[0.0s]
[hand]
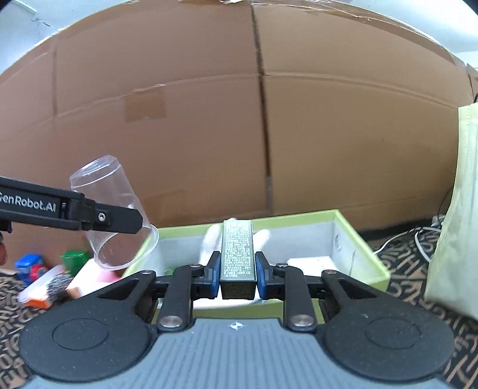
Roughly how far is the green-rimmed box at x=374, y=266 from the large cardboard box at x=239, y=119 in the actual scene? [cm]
26.0 centimeters

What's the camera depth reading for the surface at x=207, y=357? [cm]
4.1 centimeters

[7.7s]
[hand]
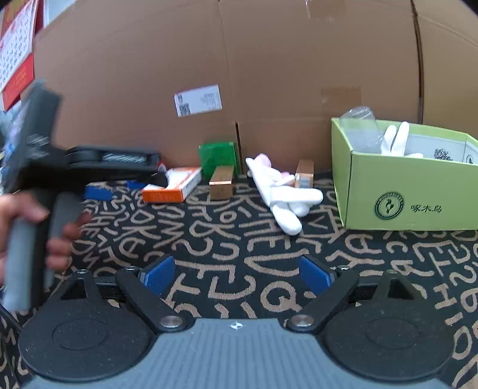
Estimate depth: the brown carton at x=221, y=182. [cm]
30.5 centimeters

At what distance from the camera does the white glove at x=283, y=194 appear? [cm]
25.5 centimeters

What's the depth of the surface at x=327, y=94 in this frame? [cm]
30.2 centimeters

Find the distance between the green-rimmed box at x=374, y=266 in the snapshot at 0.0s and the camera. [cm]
19.3 centimeters

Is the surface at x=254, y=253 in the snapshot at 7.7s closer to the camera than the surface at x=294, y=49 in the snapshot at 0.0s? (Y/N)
Y

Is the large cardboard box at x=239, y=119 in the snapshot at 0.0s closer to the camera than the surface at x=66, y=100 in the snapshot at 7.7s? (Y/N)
Y

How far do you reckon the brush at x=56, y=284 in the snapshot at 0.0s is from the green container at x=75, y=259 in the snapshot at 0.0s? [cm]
6.8 centimeters

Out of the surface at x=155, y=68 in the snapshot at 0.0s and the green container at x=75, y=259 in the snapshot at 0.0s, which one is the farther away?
the green container at x=75, y=259 in the snapshot at 0.0s

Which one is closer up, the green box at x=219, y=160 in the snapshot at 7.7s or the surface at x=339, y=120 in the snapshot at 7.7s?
the surface at x=339, y=120 in the snapshot at 7.7s

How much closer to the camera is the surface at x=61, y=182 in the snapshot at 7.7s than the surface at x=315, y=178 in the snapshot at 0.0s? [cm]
19.6 centimeters

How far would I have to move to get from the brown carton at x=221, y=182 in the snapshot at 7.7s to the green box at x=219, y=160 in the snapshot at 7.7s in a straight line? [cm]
8.1 centimeters

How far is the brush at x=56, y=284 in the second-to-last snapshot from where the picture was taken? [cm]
27.4 centimeters

